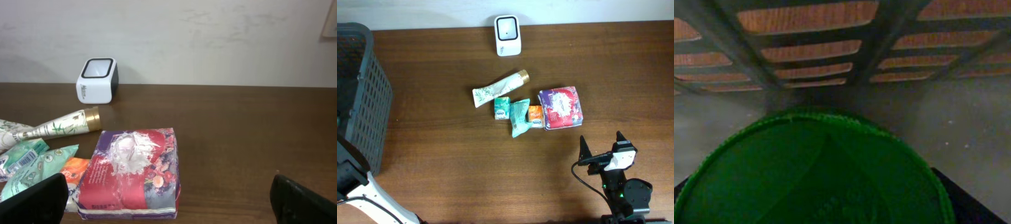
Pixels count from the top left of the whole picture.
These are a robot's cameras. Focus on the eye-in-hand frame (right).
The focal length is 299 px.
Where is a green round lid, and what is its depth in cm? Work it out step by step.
Location: (812, 183)
Endpoints: (689, 177), (938, 177)
Apparent size = 938 - 689 = 249 px
Real size ≈ 5.9 cm
Depth = focal length × real size / apparent size = 299 × 5.9 / 249 = 7.1 cm
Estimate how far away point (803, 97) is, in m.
0.152
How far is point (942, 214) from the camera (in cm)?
7.0
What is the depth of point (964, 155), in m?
0.149
